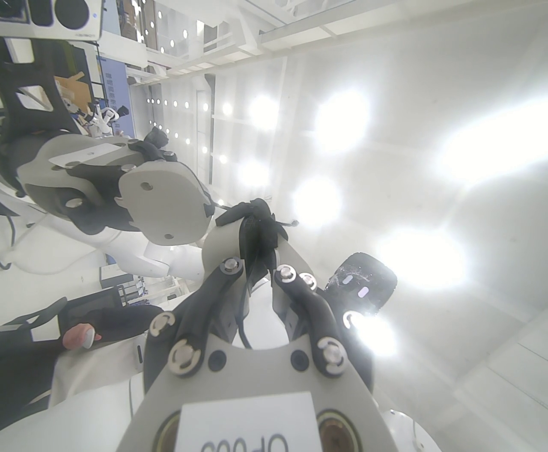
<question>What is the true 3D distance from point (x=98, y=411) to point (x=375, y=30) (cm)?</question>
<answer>506.2 cm.</answer>
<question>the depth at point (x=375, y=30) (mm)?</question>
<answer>3218 mm.</answer>
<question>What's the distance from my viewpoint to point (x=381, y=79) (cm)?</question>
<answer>329.6 cm.</answer>
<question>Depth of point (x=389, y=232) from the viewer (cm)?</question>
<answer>378.5 cm.</answer>
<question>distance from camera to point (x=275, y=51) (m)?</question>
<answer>4.302 m.</answer>
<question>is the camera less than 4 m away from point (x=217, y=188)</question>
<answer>No.</answer>
